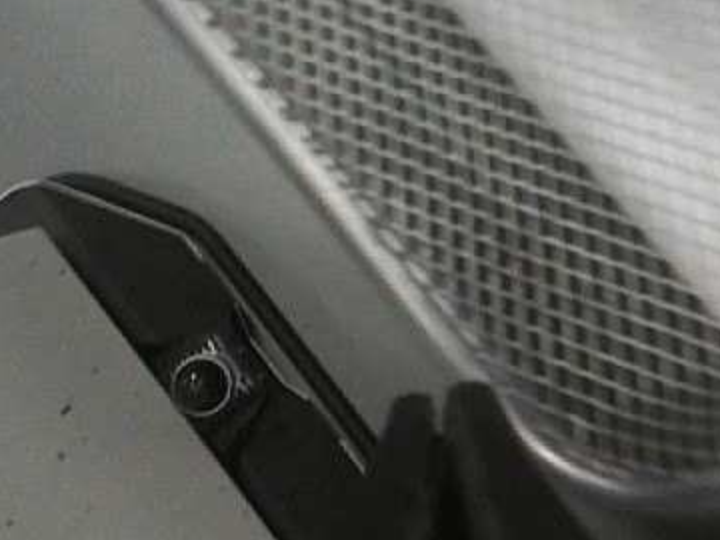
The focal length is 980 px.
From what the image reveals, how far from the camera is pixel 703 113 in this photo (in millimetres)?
227

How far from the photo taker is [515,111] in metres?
0.236

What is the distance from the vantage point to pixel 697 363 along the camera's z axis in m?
0.225

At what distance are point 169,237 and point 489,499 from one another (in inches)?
34.18

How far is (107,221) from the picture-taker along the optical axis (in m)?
0.898

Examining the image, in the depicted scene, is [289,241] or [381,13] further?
[289,241]

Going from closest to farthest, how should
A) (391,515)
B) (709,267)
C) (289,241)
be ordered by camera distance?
(391,515)
(709,267)
(289,241)

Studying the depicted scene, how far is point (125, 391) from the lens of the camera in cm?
75.7

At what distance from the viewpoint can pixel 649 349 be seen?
0.224 m

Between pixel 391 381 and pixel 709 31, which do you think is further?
pixel 391 381

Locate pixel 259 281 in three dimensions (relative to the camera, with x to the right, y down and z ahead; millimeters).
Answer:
(-97, 10, 966)

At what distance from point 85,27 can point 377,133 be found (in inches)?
34.62

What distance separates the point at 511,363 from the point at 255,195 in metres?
0.798

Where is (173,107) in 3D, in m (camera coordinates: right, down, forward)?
(-0.188, -0.165, 1.002)

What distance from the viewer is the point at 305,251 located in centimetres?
96.6

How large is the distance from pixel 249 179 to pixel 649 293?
30.75 inches

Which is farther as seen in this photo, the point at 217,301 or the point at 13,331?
the point at 217,301

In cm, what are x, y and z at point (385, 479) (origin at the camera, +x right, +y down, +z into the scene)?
(0.2, 1.9, 9.3)

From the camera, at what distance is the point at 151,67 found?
1.009 meters

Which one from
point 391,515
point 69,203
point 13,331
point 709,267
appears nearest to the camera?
point 391,515

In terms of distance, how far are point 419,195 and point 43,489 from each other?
50.4 centimetres

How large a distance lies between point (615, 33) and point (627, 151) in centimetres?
2.9

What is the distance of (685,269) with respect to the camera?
229 millimetres
